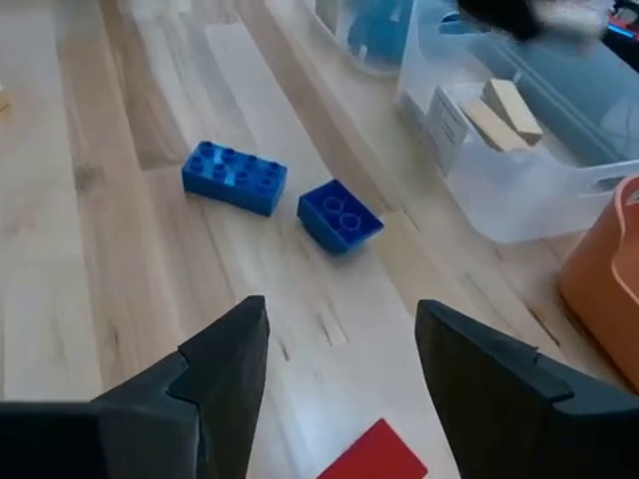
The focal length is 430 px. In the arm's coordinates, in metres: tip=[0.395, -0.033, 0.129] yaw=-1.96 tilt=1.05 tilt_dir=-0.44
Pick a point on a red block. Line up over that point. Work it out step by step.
Red block: pixel (377, 458)
Going straight down, the gripper lands at: (300, 451)
Error right in the picture ≈ 0.034 m
Error up in the picture ≈ -0.007 m
Picture right, in the arm's axes = (cos(yaw), sin(yaw)) = (cos(-1.96), sin(-1.96)) = (-0.379, -0.925)
Picture up, in the arm's axes = (-sin(yaw), cos(yaw)) = (0.925, -0.379)
Move = error right × picture right + error up × picture up = 0.034 × (-0.379, -0.925) + (-0.007) × (0.925, -0.379) = (-0.019, -0.029) m
Target = tip + move = (0.395, -0.033) + (-0.019, -0.029) = (0.376, -0.062) m
Length of the move = √((-0.019)² + (-0.029)²) = 0.035 m
Lined up before the move (within 0.02 m)? 0.035 ≥ 0.02, so no
